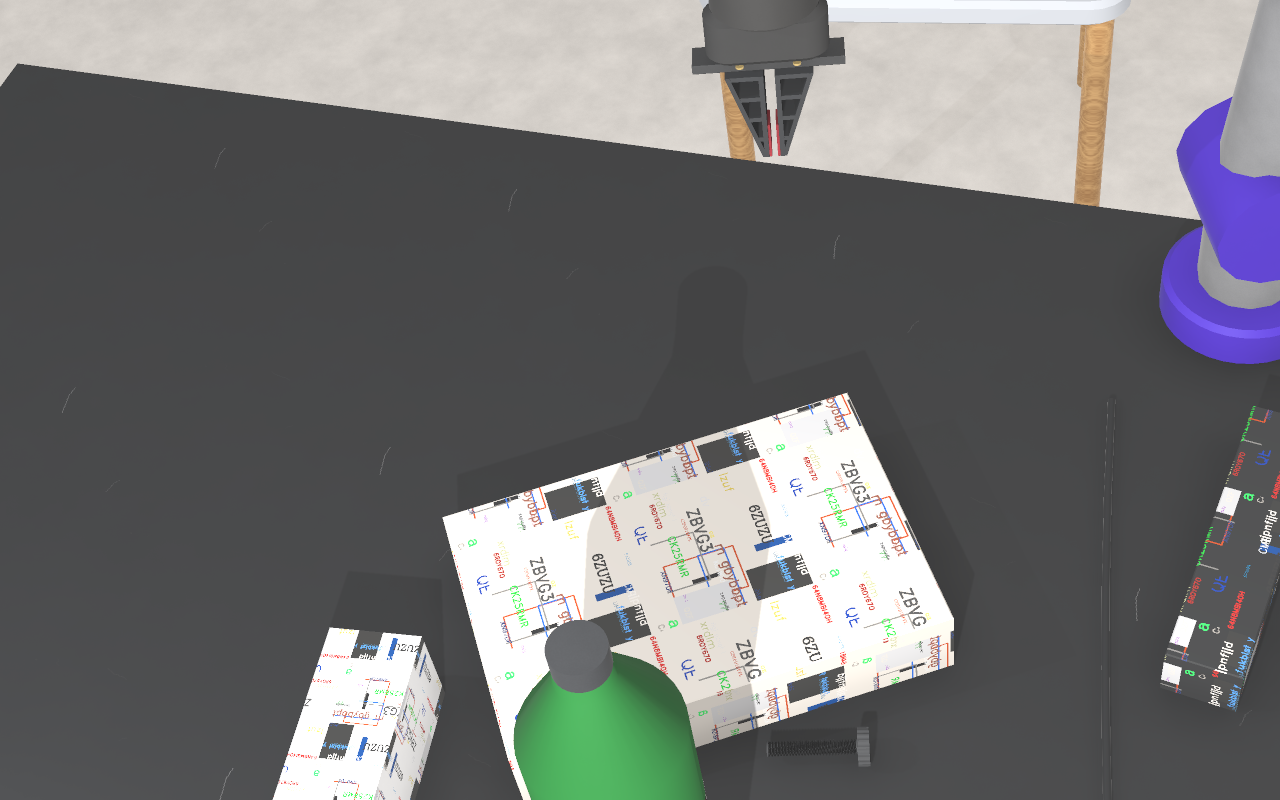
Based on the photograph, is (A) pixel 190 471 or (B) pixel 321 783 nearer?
(B) pixel 321 783

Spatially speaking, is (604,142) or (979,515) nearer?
(979,515)

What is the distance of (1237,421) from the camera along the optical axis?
129.3 centimetres

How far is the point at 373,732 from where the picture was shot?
114.5 centimetres

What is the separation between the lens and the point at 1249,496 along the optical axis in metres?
1.206

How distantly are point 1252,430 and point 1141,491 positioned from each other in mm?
82

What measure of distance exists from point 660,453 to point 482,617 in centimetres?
16.5

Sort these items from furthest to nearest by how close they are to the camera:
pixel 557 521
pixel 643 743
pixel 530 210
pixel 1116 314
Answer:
1. pixel 530 210
2. pixel 1116 314
3. pixel 557 521
4. pixel 643 743

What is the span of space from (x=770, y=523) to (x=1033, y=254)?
0.338m

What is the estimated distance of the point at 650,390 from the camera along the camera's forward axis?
137.7cm

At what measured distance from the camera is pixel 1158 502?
1261 mm

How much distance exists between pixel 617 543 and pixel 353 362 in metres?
0.310

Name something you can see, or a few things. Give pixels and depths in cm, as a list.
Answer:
- box (713, 573): 120.4 cm

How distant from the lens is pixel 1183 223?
1.412 metres

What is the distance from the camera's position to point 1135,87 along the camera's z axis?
2.447 metres

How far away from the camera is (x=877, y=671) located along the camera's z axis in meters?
1.183

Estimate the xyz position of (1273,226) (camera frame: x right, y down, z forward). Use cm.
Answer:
(40.7, -11.2, 122.5)

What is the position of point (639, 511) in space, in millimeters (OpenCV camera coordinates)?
(0, 73, 1242)
